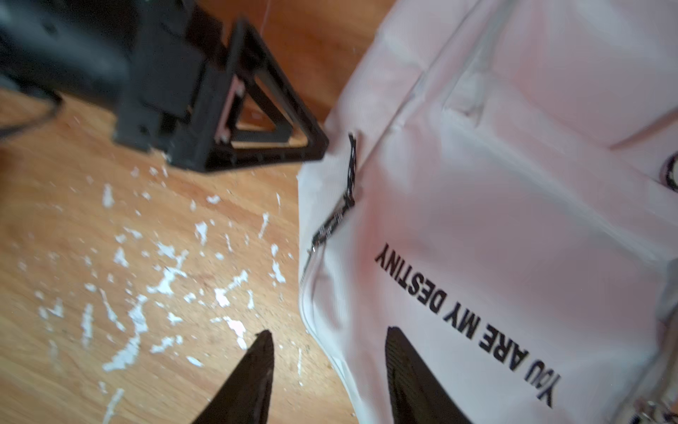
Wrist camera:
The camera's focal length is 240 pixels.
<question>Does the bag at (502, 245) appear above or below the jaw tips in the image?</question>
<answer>Above</answer>
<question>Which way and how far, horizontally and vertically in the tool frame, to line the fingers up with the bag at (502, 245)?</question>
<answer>13.6 cm to the right and 2.2 cm down</answer>
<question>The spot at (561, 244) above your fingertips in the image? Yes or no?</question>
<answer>Yes</answer>
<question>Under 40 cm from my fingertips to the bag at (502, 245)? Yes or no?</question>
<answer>Yes</answer>
